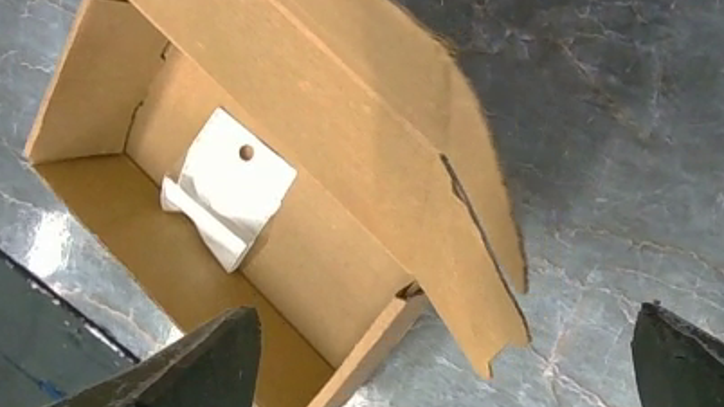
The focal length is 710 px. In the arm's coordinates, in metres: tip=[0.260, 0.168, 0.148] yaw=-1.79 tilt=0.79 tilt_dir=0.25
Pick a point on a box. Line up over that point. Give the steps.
Box: pixel (227, 9)
Spot straight below the gripper: (495, 286)
Gap right in the picture ≈ -0.086 m
Gap up in the picture ≈ 0.072 m
Picture right, in the arm's axes = (cos(yaw), sin(yaw)) = (cos(-1.79), sin(-1.79)) = (-0.217, -0.976)
Picture up, in the arm's axes = (-sin(yaw), cos(yaw)) = (0.976, -0.217)
Move = gap right × picture right + gap up × picture up = -0.086 × (-0.217, -0.976) + 0.072 × (0.976, -0.217) = (0.089, 0.068) m
New position = tip + move = (0.260, 0.168) + (0.089, 0.068) = (0.349, 0.236) m
Length of the move = √(0.089² + 0.068²) = 0.112 m
Lined up to begin with (within 0.02 m)? 0.112 ≥ 0.02, so no
